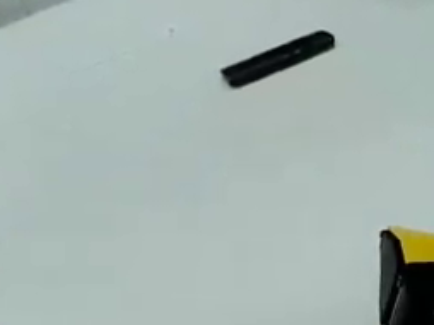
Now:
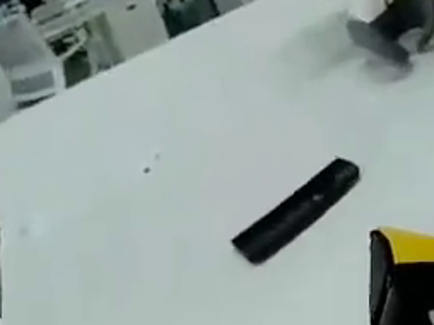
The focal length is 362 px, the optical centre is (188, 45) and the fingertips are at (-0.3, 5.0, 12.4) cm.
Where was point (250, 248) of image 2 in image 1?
[233, 76]
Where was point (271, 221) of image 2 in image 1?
[255, 61]
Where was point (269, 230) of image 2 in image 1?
[252, 66]
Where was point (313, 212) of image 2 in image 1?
[290, 60]
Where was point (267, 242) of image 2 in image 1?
[249, 73]
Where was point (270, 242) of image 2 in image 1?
[251, 73]
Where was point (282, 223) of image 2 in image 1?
[264, 63]
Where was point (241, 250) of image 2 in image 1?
[226, 77]
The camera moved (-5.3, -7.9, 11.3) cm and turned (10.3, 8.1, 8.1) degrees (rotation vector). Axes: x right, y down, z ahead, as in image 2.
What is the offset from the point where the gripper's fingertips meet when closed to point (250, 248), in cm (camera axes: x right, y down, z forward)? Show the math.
In image 1: (233, 76)
Lens distortion: too large to triangulate
Estimated depth: about 29.7 cm
Right of the camera: about 5.8 cm
Down from the camera: about 19.0 cm
From the fingertips = (right, down, depth) - fingertips = (5.8, 19.0, 29.7) - (-0.3, 5.0, 12.4) = (6.1, 14.0, 17.3) cm
Between the fingers? no
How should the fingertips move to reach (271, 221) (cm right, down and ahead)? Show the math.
In image 1: (255, 61)
Lens distortion: too large to triangulate
Estimated depth: about 32.0 cm
Right of the camera: about 8.2 cm
Down from the camera: about 17.3 cm
From the fingertips = (right, down, depth) - fingertips = (8.2, 17.3, 32.0) - (-0.3, 5.0, 12.4) = (8.5, 12.3, 19.6) cm
Between the fingers? no
